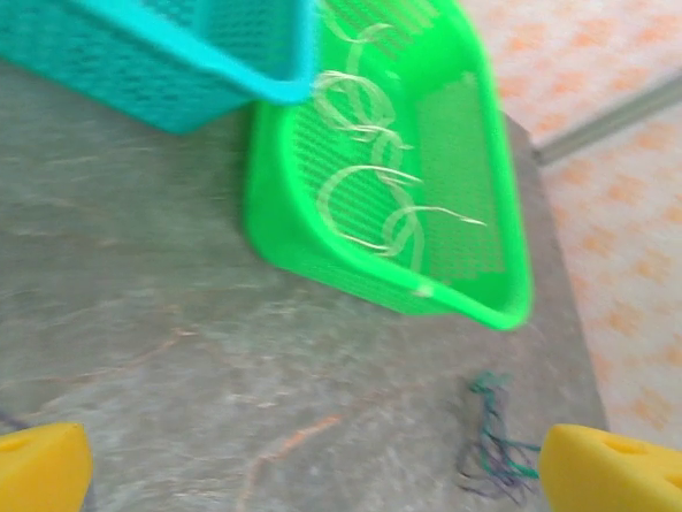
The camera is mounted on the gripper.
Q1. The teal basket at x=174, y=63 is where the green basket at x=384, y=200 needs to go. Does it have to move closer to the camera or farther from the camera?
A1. closer

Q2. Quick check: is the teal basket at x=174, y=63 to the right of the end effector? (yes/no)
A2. no

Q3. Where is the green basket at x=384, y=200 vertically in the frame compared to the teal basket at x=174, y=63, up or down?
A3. down

